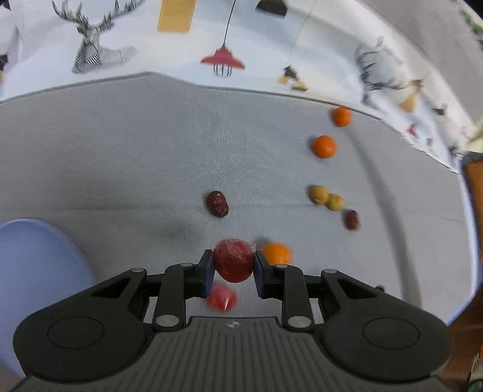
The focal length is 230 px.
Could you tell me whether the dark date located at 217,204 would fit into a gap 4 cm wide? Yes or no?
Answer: yes
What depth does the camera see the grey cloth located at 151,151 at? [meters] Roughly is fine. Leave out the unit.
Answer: 0.26
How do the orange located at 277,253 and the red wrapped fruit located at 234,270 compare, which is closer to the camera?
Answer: red wrapped fruit
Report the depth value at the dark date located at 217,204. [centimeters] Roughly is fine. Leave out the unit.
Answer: 26
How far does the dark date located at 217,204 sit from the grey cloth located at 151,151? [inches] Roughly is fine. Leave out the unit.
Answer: 4
